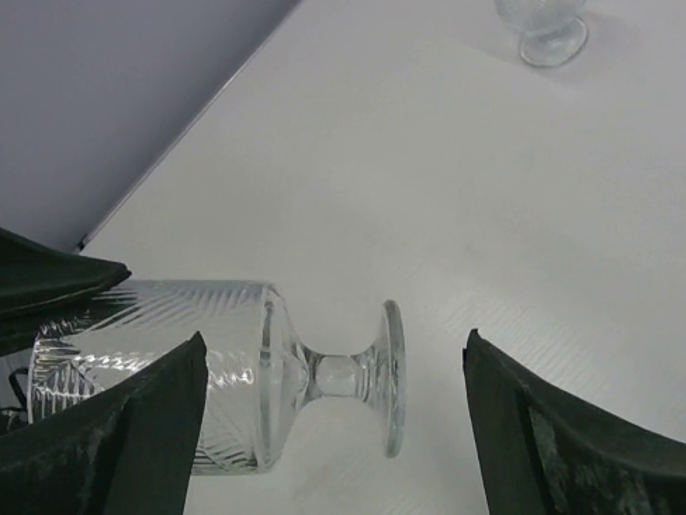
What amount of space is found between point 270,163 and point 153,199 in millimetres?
165

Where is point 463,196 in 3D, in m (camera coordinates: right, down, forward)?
(0.097, -0.049, 0.446)

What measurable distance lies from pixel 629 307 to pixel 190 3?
57.2cm

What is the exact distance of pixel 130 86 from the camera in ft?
2.177

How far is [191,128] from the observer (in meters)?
0.669

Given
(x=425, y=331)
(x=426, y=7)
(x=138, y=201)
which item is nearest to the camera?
(x=425, y=331)

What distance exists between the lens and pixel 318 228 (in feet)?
1.663

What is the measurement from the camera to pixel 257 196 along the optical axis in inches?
22.18

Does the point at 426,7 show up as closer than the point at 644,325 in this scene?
No

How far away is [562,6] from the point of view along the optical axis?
0.409m

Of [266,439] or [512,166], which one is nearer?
[266,439]

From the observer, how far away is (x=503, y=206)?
0.426 meters

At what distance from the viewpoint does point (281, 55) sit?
64.3 centimetres

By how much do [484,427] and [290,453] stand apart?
326 mm

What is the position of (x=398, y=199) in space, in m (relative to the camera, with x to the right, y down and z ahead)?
(0.048, -0.050, 0.477)

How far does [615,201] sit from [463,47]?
0.714ft

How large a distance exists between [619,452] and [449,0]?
556mm

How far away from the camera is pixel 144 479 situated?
4.14 inches

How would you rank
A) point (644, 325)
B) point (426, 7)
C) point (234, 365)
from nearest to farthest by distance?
point (234, 365) < point (644, 325) < point (426, 7)

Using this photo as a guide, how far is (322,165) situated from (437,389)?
251mm

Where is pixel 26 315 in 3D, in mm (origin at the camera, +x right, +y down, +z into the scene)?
(-98, 18, 172)

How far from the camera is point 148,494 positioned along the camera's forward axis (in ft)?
0.349
